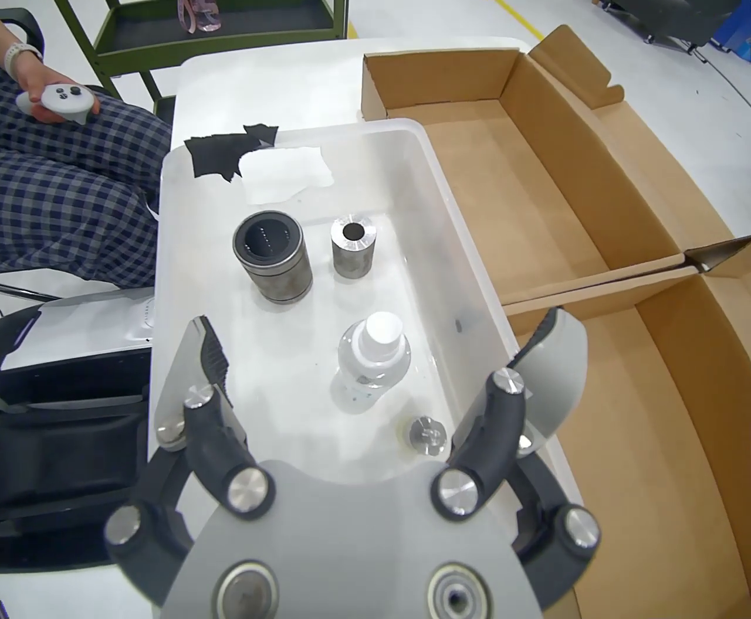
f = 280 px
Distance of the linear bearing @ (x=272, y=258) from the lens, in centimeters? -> About 20.0 cm
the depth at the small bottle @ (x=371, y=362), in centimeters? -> About 12.8 cm
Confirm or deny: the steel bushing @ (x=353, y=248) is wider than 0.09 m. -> No
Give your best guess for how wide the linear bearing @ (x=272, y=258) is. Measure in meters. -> About 0.048 m
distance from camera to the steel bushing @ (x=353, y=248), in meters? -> About 0.228 m
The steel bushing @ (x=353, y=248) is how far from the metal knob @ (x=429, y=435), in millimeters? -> About 155 mm
